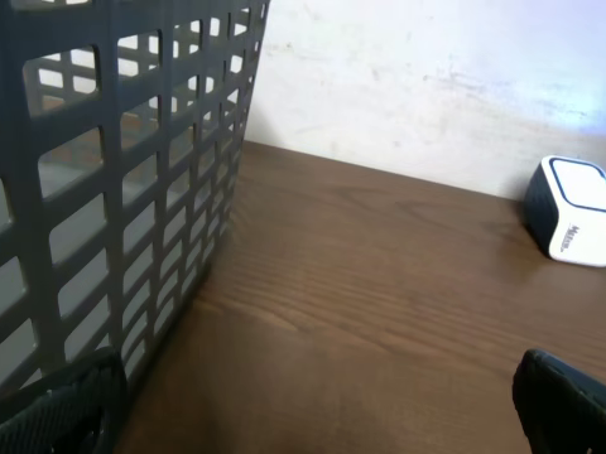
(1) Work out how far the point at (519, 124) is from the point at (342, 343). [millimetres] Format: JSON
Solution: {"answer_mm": 412}
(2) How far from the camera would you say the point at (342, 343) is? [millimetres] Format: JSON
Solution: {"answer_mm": 321}
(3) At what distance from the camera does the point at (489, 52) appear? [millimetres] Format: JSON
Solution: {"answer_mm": 506}
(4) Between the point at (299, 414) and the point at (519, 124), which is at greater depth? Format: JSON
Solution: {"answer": "point at (519, 124)"}
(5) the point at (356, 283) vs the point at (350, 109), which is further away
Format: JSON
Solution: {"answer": "point at (350, 109)"}
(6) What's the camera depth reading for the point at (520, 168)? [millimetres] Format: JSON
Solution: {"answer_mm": 570}
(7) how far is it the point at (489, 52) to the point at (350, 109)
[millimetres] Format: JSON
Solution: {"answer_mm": 191}
